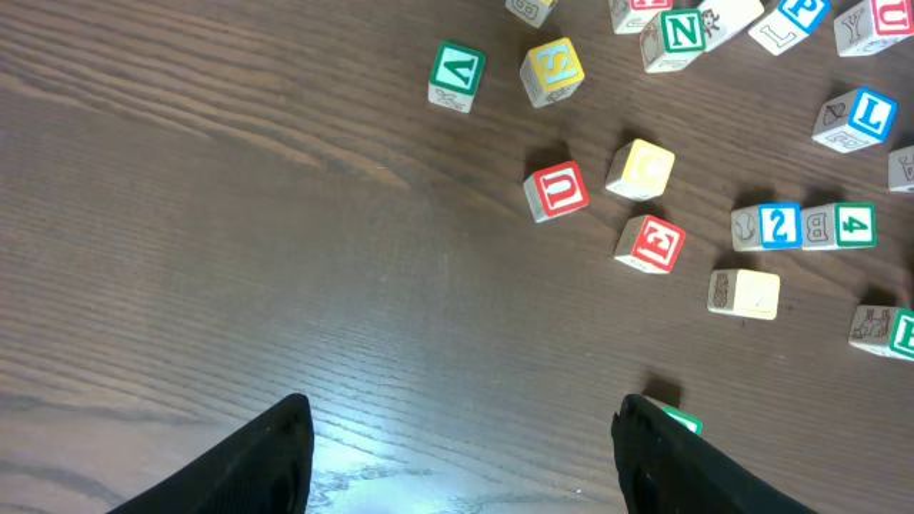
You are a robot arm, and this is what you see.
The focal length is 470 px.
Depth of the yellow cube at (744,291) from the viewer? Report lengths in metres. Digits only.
0.30
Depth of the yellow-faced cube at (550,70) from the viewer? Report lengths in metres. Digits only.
0.30
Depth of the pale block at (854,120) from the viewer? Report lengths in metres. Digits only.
0.31
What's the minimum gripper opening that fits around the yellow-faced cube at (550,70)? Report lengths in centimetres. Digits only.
4
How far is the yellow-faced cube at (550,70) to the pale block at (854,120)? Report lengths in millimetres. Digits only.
213
